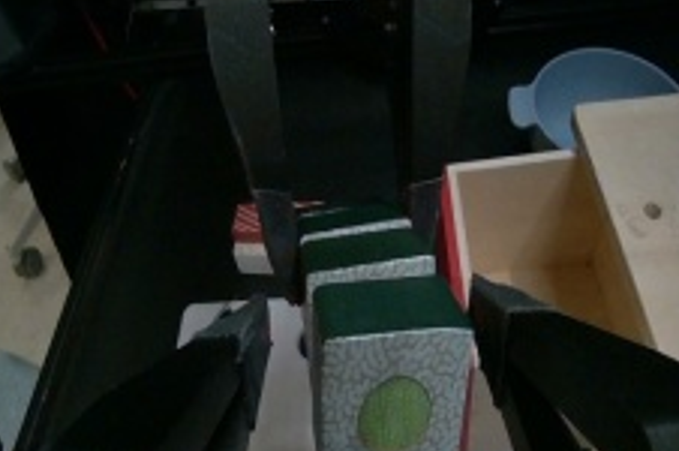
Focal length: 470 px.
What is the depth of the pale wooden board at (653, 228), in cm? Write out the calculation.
Real span ≈ 13.3 cm
Edge pixels: (653, 100), (653, 338)
Apparent span = 338 - 100 = 238 px
Distance from the camera = focal length × real span / apparent span = 470 × 13.3 / 238 = 26.3 cm
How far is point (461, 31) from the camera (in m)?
0.15
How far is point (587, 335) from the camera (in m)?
0.10
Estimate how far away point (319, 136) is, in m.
0.49
